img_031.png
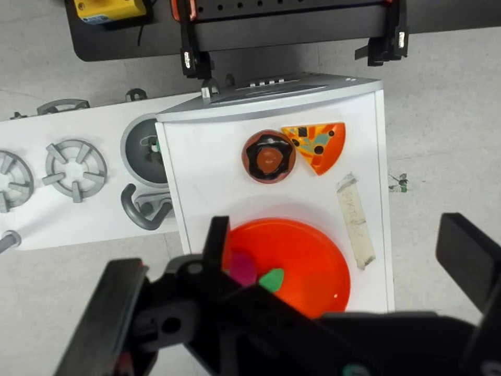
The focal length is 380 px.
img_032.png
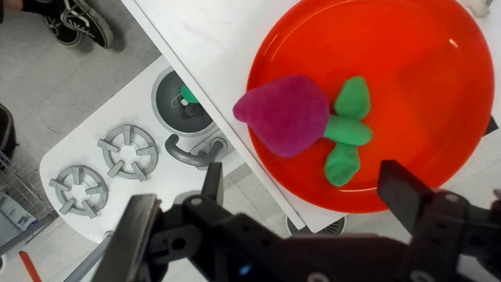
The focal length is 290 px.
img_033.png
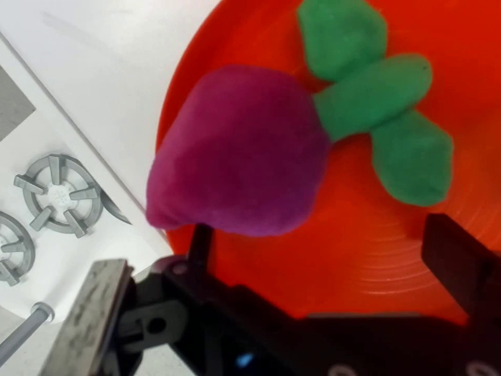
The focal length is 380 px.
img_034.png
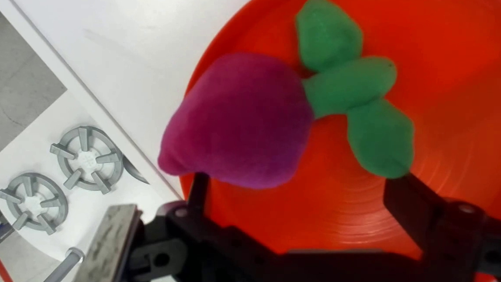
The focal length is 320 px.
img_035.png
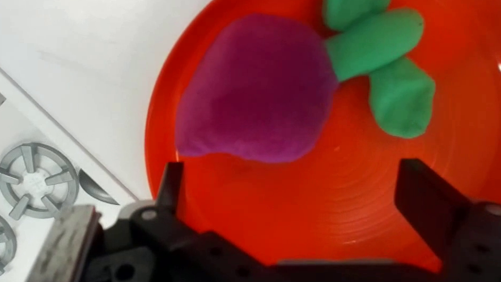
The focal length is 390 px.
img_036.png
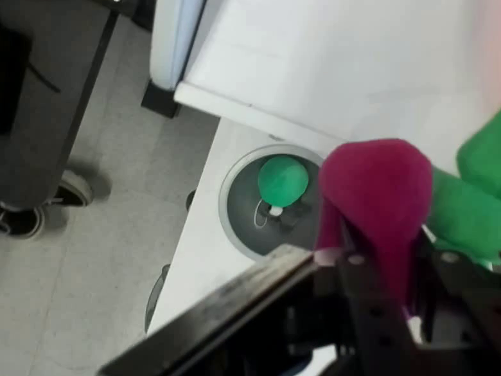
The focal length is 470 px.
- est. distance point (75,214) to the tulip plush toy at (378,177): 42 inches
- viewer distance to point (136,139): 42 inches
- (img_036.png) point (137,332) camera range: 46 inches
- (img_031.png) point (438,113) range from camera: 46 inches
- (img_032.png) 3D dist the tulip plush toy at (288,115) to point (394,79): 4 inches
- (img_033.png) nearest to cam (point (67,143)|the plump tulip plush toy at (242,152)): the plump tulip plush toy at (242,152)
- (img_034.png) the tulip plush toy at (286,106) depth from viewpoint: 6 inches
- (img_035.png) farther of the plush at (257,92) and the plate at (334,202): the plate
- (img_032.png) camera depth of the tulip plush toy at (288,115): 8 inches
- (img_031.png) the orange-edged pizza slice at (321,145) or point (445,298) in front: the orange-edged pizza slice at (321,145)
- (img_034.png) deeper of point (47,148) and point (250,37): point (47,148)
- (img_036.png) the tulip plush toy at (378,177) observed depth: 6 inches
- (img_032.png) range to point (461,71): 9 inches
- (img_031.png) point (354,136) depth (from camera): 17 inches
